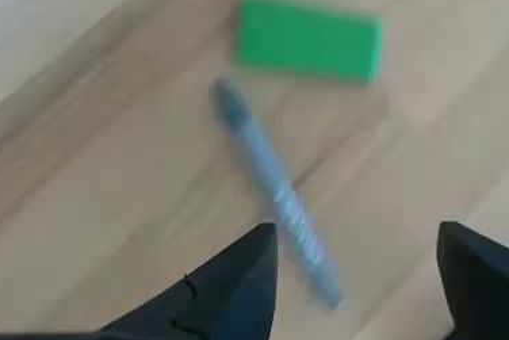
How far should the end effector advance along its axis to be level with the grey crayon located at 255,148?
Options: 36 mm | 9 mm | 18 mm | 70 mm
36 mm
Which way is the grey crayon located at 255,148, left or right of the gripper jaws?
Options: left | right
left
